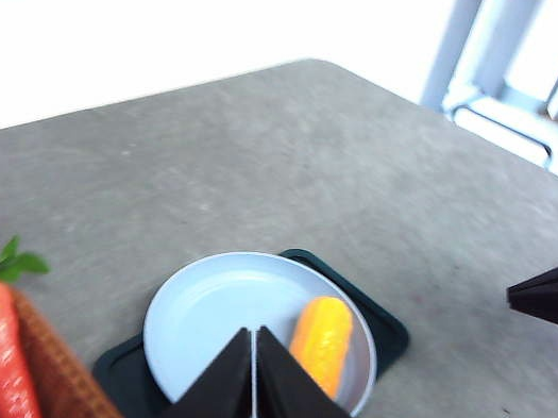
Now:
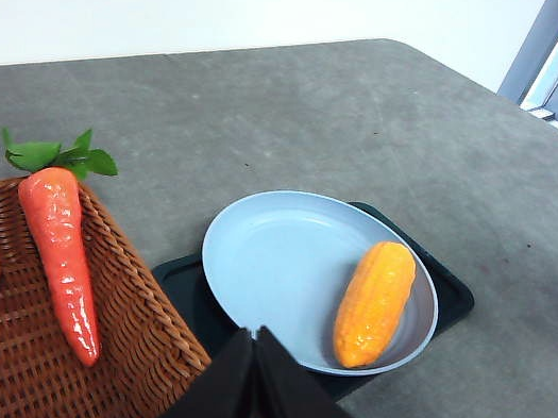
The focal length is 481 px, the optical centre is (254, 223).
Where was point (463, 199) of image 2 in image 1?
[394, 227]
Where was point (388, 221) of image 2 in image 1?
[324, 267]
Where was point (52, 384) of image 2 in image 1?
out of view
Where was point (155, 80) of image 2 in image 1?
[84, 140]
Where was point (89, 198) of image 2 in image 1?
[24, 303]
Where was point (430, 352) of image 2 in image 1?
[373, 398]
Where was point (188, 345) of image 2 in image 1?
out of view
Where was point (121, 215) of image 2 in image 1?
[61, 302]
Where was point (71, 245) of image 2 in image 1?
[10, 361]
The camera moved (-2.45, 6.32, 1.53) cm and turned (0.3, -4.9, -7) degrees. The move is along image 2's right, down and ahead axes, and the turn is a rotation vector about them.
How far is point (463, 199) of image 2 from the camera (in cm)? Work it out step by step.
Match in image 1: (394, 227)
Lens distortion: small
Corrected for the turn = (394, 227) rotated by (-0.3, 4.9, 7) degrees = (438, 250)
Disparity in y = 250 − 199 = 51 px
Pixels from centre = 250 − 223 = 27 px
Depth = (focal length × move down − pixels from centre × move ahead) ÷ disparity = (481 × 6.32 − 27 × 1.53) ÷ 51 = (3039.92 − 41.31) ÷ 51 = 2998.61 ÷ 51 = 58.8 cm
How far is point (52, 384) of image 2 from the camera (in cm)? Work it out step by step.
Match in image 1: out of view, so can't triangulate
Depth by eye ≈ 30.0 cm
